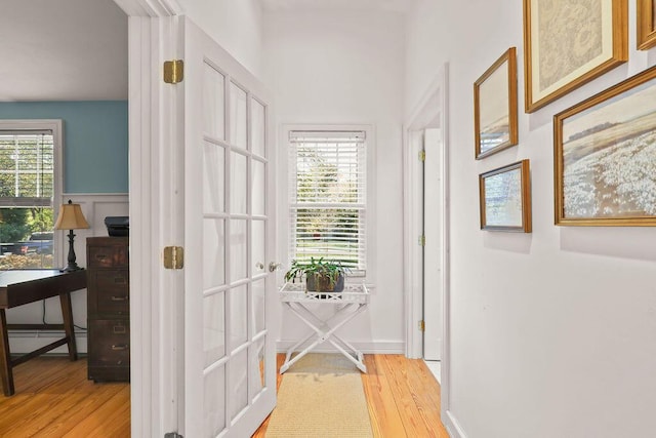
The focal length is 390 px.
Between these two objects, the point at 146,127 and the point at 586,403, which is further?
the point at 146,127

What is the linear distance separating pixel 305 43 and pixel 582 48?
289cm

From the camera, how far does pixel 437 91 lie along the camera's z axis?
8.08 ft

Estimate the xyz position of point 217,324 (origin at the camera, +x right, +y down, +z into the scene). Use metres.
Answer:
(-0.53, 0.51, 1.86)

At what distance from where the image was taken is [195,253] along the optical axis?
167cm

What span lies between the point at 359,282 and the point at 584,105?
2.68 meters

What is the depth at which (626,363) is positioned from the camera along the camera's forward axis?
0.86m

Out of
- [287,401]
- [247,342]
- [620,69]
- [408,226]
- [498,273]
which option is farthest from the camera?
[408,226]

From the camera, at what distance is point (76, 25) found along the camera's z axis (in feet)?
8.30

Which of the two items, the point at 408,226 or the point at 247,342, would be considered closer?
the point at 247,342

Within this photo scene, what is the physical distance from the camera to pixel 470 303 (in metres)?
1.84

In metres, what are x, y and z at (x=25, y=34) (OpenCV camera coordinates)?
(-2.04, -1.24, 2.61)

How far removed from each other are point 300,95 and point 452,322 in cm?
235

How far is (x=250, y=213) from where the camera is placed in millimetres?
2160

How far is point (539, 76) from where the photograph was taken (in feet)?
3.95

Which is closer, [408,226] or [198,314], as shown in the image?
[198,314]

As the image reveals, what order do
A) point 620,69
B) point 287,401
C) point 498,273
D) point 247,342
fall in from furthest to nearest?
point 287,401 > point 247,342 > point 498,273 > point 620,69

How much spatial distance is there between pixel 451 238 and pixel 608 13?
1.39 metres

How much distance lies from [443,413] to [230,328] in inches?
51.7

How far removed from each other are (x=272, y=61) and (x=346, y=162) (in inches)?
44.6

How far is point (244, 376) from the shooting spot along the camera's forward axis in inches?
82.7

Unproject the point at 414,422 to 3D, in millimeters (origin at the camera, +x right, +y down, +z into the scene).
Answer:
(508, 1190, 2279)

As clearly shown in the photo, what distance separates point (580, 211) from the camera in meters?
1.00
